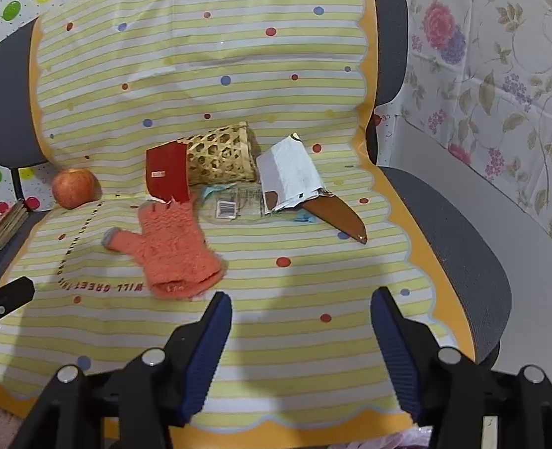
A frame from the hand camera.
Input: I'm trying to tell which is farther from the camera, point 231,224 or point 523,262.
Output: Point 523,262 sits farther back.
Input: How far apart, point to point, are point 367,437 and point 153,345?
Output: 19.6 cm
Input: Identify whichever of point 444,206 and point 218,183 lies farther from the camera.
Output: Point 218,183 lies farther out.
